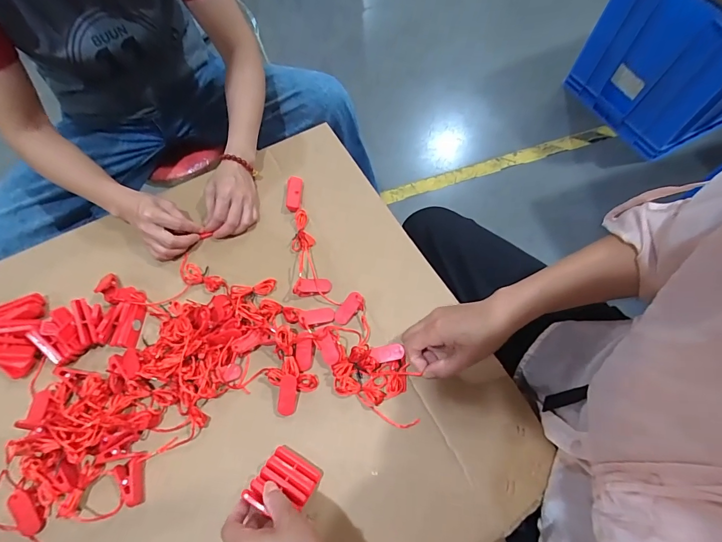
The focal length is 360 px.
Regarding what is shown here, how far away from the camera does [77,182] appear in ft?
1.778

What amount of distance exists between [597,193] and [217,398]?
1157 mm

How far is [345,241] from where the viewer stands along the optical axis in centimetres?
63.9

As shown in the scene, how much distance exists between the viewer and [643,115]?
3.682 ft

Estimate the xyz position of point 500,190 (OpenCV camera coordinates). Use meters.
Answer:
(0.417, -0.240, 1.087)

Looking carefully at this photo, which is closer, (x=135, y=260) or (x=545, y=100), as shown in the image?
(x=135, y=260)

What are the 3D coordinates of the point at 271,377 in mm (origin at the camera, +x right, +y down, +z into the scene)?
(-112, 133, 454)

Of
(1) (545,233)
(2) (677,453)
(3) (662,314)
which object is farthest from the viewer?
(1) (545,233)

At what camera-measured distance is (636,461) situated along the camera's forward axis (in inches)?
10.41

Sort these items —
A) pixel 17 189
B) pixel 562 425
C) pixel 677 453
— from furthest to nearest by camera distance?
pixel 17 189 > pixel 562 425 > pixel 677 453

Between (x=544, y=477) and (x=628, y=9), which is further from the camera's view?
(x=628, y=9)

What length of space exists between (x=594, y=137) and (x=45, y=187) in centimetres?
146.4

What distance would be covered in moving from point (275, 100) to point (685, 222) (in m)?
0.623

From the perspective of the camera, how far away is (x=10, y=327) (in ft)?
1.532

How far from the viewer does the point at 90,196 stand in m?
0.551

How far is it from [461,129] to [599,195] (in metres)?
0.469

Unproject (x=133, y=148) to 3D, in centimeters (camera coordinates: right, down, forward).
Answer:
(-44.4, -24.0, 70.9)

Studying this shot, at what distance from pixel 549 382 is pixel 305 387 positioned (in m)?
0.313

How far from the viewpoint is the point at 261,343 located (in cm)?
47.6

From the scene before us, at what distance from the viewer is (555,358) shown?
0.470 meters

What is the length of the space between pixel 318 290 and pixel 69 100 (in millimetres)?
602

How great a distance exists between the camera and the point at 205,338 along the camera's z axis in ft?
1.535

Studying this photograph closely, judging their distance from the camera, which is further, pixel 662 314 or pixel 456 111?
pixel 456 111
